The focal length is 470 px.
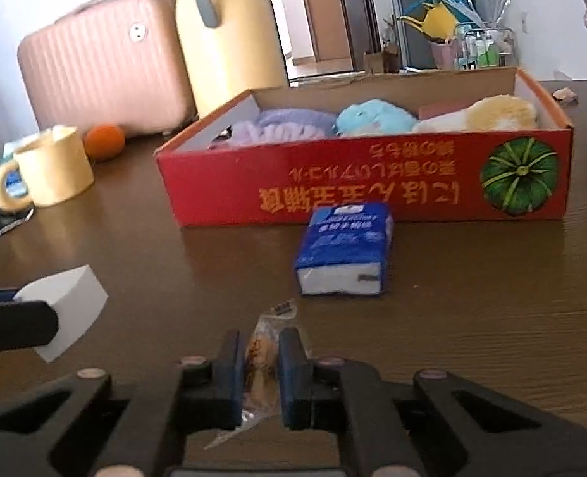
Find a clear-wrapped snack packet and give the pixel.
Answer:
(261, 359)

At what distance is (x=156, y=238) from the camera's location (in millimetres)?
409

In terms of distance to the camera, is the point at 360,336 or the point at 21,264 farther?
the point at 21,264

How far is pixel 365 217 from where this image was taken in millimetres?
312

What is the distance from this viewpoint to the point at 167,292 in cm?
32.6

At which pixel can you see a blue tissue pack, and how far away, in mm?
(343, 257), 280 mm

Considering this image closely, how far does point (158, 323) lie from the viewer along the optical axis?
0.968 ft

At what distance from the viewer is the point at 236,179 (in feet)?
1.21

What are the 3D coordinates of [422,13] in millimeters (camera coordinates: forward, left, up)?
(2670, -842, 1415)

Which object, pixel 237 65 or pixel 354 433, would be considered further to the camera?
pixel 237 65

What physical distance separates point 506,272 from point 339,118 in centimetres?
27.5

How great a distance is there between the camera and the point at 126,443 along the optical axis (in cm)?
6.8

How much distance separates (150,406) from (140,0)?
69.6 centimetres

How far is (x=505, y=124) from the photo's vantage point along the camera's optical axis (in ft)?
1.04

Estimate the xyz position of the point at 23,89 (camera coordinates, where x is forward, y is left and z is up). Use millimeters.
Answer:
(3065, 2069, 1148)

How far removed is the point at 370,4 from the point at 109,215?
14.950 ft

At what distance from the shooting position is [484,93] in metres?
0.48

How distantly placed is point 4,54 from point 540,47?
3547 millimetres

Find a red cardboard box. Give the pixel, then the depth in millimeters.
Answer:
(321, 185), 351 millimeters

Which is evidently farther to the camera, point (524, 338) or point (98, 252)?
point (98, 252)
